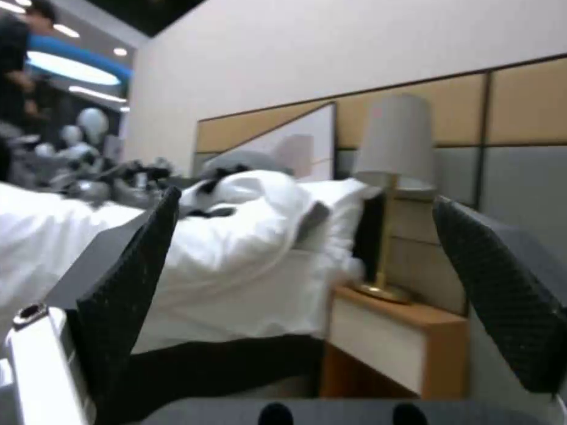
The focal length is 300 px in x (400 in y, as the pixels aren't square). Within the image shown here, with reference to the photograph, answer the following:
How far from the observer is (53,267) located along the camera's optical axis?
1.618 ft

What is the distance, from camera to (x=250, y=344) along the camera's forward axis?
889 mm

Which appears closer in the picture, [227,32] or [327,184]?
[327,184]

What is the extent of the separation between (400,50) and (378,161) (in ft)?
1.811

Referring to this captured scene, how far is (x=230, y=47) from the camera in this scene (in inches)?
89.04

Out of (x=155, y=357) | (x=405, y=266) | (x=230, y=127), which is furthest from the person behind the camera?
(x=230, y=127)

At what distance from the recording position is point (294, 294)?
97.8 centimetres

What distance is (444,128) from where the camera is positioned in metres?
1.136

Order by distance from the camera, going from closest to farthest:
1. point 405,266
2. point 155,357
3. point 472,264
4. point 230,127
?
point 472,264 → point 155,357 → point 405,266 → point 230,127

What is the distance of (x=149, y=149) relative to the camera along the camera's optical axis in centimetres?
312.1

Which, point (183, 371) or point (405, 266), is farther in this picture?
point (405, 266)

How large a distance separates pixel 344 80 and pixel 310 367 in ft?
3.452

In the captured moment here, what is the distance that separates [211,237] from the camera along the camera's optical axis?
0.740 metres

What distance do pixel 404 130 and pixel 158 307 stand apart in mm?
848

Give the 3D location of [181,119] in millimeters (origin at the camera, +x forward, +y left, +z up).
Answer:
(2687, 920, 632)

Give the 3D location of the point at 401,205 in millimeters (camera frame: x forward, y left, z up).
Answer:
(1239, -497, 23)

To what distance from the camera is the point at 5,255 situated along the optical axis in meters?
0.452

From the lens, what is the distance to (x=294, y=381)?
3.448ft

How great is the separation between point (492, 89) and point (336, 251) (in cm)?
71.0

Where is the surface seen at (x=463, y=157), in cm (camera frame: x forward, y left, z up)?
(108.7, -67.1, 15.3)

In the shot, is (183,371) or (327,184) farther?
(327,184)

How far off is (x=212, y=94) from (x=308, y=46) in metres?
0.973

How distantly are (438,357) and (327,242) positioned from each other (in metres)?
0.469
